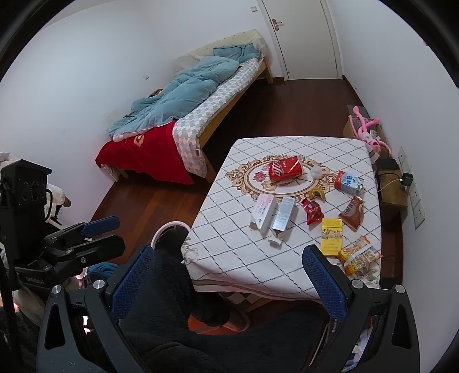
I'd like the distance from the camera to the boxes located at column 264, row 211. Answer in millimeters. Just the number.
461

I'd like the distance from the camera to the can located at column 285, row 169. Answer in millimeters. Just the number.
507

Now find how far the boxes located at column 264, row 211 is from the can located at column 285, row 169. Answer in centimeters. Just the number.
14.6

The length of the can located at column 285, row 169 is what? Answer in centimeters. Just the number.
10.4

